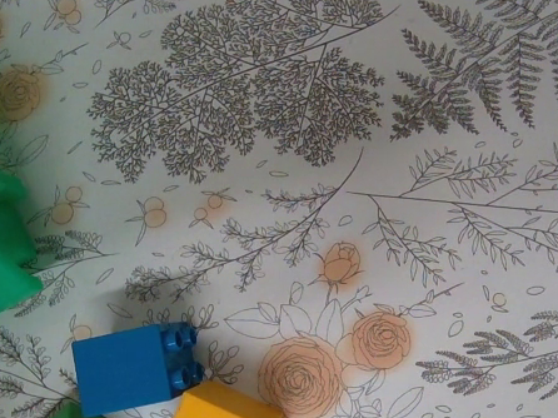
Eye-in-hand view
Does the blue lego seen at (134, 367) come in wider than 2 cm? yes
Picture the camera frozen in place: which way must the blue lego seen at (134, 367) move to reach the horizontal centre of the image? right
